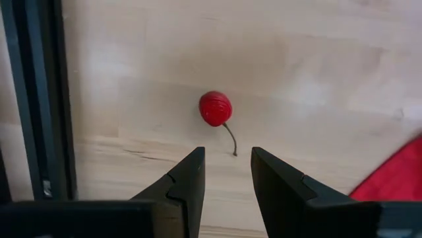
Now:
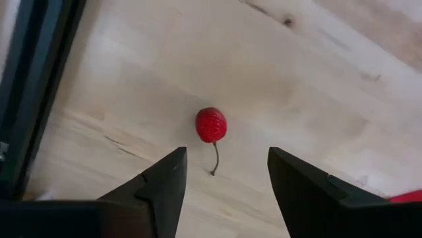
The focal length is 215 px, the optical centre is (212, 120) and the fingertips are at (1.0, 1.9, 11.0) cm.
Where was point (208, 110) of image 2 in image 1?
[208, 95]
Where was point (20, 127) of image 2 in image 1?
[53, 164]
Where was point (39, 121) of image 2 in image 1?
[66, 154]
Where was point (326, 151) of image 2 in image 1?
[345, 96]
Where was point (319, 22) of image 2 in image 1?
out of view
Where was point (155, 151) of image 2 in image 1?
[175, 149]
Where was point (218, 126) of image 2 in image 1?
[222, 108]
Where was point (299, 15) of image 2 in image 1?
out of view
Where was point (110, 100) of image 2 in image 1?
[118, 116]
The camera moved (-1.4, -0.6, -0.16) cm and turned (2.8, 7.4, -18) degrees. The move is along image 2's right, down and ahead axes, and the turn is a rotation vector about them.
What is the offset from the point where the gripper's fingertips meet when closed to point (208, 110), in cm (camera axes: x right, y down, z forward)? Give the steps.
Match in image 1: (208, 95)
Lens distortion: small
Corrected for the turn = (208, 95) rotated by (-2.8, -7.4, 18) degrees = (187, 101)
Disparity in x = 187 − 208 = -21 px
Pixels from centre = 187 − 212 = -25 px
Depth = (focal length × move right − pixels from centre × move ahead) / disparity = (215 × (-1.4) − (-25) × (-0.16)) / (-21) = (-301 − 4) / (-21) = -305 / (-21) = 14.5 cm
Right of the camera = (x − centre x) × depth / focal length = (208 − 212) × 14.5 / 215 = -0.3 cm
Down from the camera = (y − centre y) × depth / focal length = (110 − 120) × 14.5 / 215 = -0.7 cm
From the fingertips = (right, down, depth) − fingertips = (-0.3, -0.7, 14.5) − (1.0, 1.9, 11.0) = (-1.3, -2.6, 3.5) cm
Would closing now pinch that exact spot? no
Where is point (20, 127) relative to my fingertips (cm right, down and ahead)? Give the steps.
Match in image 1: (53, 164)
Lens distortion: small
Corrected for the turn = (53, 164) rotated by (-2.8, -7.4, 18) degrees = (-4, 118)
Disparity in x = -4 − 20 = -24 px
Pixels from centre = -4 − 212 = -216 px
Depth = (focal length × move right − pixels from centre × move ahead) / disparity = (215 × (-1.4) − (-216) × (-0.16)) / (-24) = (-301 − 34.56) / (-24) = -335.56 / (-24) = 14.0 cm
Right of the camera ≈ -12.7 cm
Down from the camera ≈ 0.4 cm
From the fingertips = (right, down, depth) − fingertips = (-12.7, 0.4, 14.0) − (1.0, 1.9, 11.0) = (-13.7, -1.5, 3.0) cm
Would closing now pinch that exact spot? no
